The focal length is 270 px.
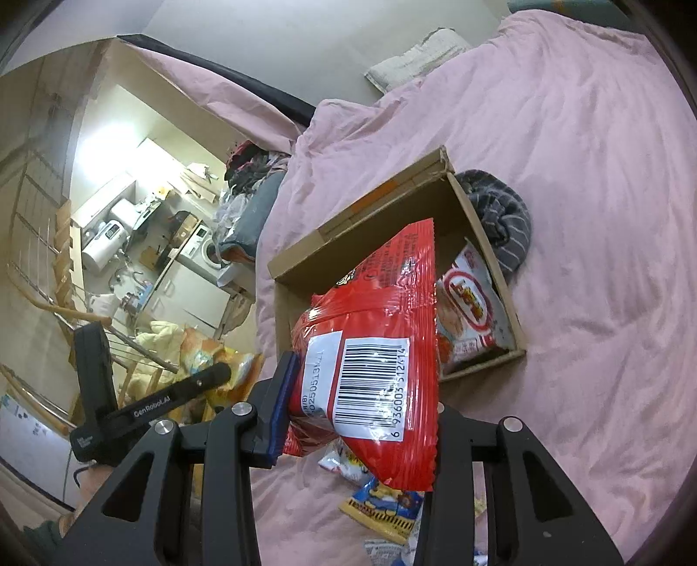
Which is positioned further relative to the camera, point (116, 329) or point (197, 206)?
point (197, 206)

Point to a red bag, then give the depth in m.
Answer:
[379, 348], 0.084 m

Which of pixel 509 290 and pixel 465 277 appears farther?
pixel 509 290

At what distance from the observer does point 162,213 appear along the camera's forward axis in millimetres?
2714

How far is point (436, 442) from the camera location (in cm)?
6.2

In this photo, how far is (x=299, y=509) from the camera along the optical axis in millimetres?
273

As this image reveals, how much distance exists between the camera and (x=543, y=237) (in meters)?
0.252

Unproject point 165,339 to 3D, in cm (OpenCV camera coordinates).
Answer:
(-145.6, 41.8, 190.5)

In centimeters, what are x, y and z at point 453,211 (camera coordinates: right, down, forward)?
(13.4, -9.1, 28.1)

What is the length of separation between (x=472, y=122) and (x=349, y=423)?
64.8 centimetres

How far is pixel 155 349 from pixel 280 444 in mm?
2367

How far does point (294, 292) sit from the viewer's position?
404 millimetres

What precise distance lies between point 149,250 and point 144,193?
74.6 centimetres

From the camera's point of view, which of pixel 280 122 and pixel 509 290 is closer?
pixel 509 290

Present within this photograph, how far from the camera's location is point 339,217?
0.497 m

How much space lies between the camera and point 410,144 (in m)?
0.646

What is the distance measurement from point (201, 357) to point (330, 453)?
0.190m

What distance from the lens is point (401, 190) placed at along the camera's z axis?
42.5cm
